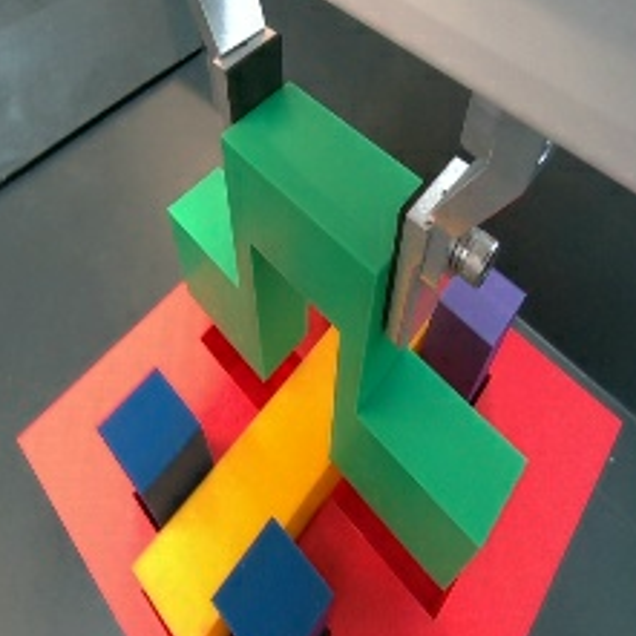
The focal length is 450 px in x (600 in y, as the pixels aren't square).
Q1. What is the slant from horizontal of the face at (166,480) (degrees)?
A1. 89°

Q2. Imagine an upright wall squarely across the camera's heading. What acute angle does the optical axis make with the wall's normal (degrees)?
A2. 54°

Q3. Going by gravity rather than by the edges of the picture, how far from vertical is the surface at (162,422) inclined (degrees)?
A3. 90°

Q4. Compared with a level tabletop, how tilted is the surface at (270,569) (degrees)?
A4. 1°

